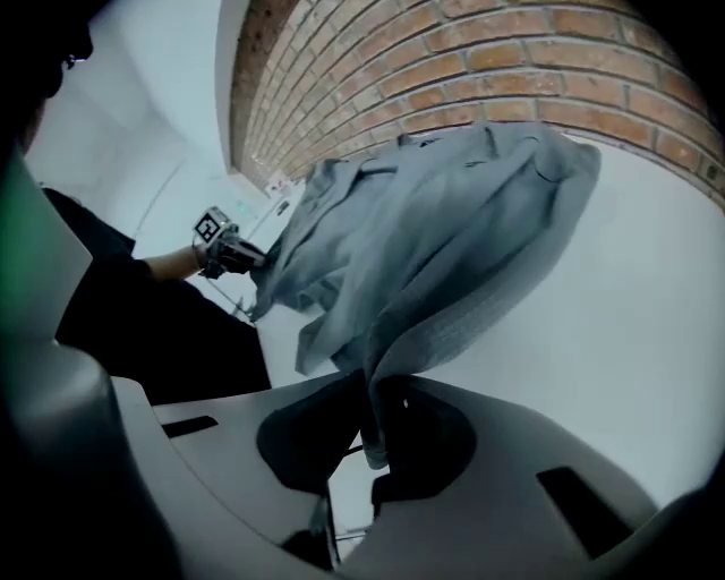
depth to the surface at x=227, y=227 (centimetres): 30.2
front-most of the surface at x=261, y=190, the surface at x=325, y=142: surface at x=325, y=142
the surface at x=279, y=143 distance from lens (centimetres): 76.4
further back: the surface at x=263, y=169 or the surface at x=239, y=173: surface at x=239, y=173
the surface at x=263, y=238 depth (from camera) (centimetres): 71.0
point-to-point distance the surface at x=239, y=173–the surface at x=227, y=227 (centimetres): 270.5
